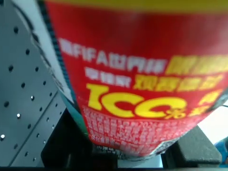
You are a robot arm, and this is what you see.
Looking through the camera, pixel (3, 50) is about 4.8 inches away.
The distance from the camera to pixel (220, 131) is 9.6 inches.
Pixel (27, 56) has a depth from the camera of 5.8 inches.
